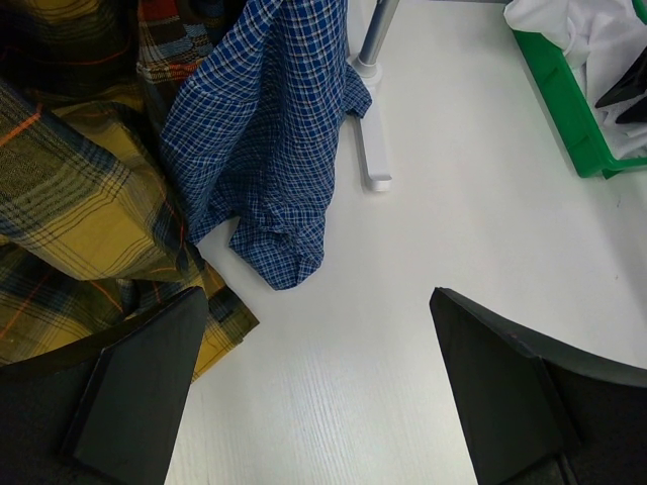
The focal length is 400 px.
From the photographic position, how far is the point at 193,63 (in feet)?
0.67

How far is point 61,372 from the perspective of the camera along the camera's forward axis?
0.07 meters

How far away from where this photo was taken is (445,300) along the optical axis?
0.452 ft

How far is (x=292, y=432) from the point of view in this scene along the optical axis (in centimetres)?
39.7

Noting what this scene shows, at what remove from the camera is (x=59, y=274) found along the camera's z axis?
1.128 ft

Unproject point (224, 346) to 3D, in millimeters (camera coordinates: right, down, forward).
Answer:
(-102, 102, 403)

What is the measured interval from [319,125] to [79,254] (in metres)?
0.15

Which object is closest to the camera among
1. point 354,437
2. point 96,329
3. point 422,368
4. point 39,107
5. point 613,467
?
point 613,467

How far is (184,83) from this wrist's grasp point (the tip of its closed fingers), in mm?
135

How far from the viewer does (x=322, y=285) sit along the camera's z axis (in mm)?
455

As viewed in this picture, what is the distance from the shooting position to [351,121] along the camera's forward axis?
0.54 meters

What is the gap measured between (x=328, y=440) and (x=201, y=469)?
125 mm

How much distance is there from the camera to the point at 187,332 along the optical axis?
0.422 ft

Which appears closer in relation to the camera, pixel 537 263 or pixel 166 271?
pixel 166 271

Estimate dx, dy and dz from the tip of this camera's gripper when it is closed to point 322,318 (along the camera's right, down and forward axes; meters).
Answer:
(0.000, 0.062, 0.293)

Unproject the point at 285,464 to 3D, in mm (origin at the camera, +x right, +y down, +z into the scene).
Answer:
(-39, 216, 387)

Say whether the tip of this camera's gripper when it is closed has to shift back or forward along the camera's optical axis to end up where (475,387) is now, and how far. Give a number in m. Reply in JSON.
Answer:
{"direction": "back", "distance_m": 0.039}

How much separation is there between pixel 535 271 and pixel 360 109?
0.32m

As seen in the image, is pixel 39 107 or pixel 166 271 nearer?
pixel 39 107

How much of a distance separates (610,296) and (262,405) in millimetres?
489

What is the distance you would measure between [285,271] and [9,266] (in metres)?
0.24

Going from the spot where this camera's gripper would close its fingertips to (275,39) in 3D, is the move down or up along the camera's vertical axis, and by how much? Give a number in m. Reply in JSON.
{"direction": "up", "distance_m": 0.119}

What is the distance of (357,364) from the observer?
43.4 centimetres

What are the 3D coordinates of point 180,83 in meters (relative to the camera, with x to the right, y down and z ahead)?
(-0.079, -0.089, 0.215)

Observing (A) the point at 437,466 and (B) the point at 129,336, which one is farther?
(A) the point at 437,466

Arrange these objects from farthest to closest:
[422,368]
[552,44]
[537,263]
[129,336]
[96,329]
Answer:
[552,44]
[537,263]
[422,368]
[96,329]
[129,336]

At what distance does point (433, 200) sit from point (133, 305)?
37.9cm
